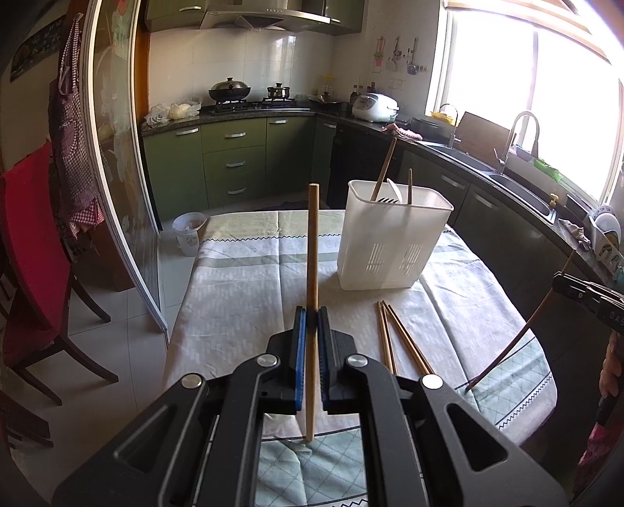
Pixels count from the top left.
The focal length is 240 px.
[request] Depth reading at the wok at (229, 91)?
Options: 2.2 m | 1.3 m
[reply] 1.3 m
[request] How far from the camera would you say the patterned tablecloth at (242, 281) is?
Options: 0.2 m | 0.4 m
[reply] 0.4 m
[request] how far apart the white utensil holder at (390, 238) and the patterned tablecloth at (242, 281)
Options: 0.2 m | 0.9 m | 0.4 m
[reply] 0.2 m
